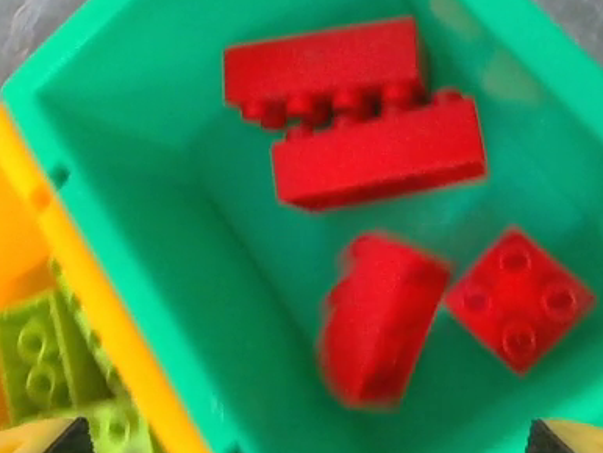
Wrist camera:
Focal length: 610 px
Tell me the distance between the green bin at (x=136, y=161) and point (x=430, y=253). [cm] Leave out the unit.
10
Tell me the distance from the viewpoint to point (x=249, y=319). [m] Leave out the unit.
0.19
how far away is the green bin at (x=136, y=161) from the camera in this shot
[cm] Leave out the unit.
20
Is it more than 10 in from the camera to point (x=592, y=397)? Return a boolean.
false
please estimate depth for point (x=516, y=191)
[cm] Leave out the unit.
20
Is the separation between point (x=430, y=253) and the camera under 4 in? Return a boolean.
false
